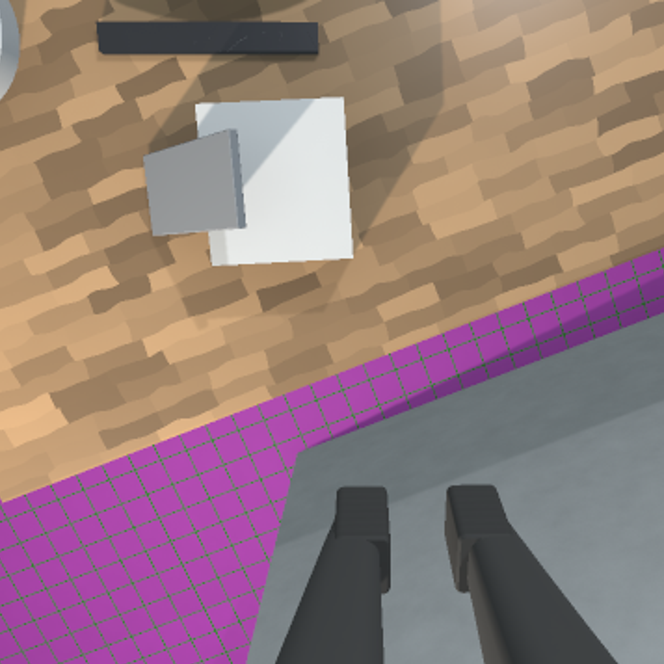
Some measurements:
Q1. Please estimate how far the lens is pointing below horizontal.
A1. ~81 degrees

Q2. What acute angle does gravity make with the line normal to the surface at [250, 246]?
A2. ~0 degrees

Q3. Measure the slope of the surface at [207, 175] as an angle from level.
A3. ~49 degrees

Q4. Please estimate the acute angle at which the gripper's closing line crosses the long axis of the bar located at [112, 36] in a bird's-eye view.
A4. ~0 degrees

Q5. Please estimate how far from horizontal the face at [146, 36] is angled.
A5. ~0 degrees

